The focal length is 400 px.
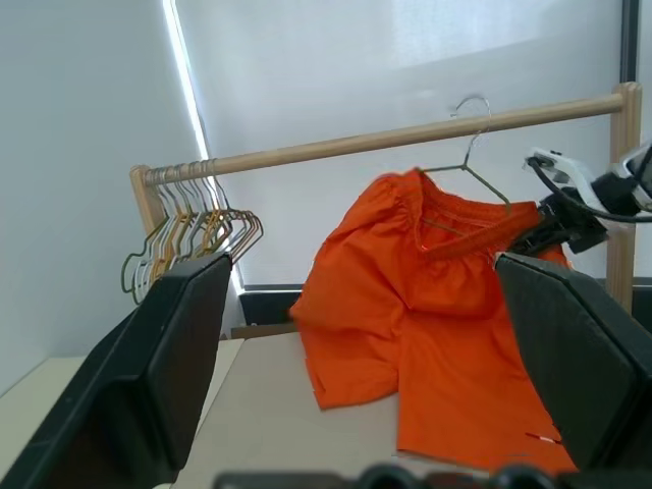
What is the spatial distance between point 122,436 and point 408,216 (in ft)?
1.73

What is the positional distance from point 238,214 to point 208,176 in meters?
0.10

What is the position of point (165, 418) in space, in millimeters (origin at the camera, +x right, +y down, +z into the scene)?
(-27, 29, 68)

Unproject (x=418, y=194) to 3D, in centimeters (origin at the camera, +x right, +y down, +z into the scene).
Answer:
(12.8, -6.9, 55.2)

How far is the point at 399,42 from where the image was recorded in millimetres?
1087

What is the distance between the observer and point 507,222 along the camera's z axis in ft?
1.59

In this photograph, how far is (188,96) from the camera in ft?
4.26

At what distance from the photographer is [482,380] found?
19.98 inches

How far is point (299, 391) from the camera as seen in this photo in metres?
0.56

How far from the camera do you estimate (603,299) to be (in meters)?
0.07

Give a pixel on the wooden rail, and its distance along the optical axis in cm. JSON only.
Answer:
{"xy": [387, 138], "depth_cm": 66.1}

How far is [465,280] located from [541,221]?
0.462 feet

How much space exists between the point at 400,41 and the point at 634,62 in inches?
21.95

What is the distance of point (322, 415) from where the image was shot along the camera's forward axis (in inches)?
20.07

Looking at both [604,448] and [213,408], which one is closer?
[604,448]

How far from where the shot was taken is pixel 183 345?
0.236 ft

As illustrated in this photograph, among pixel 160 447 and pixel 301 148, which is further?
pixel 301 148

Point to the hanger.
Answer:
[466,166]

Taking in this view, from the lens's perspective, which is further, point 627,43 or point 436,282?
point 627,43
